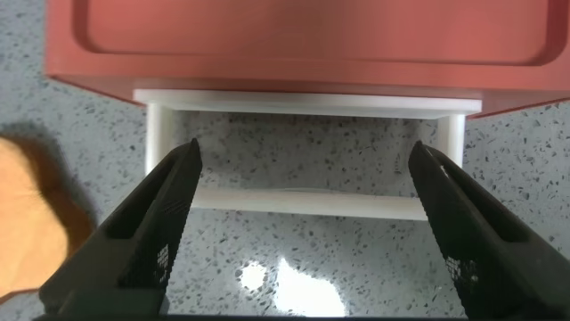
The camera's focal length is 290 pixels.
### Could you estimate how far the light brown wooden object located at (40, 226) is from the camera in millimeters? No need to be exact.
162 mm

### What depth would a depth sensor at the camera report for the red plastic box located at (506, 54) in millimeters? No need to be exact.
99 mm

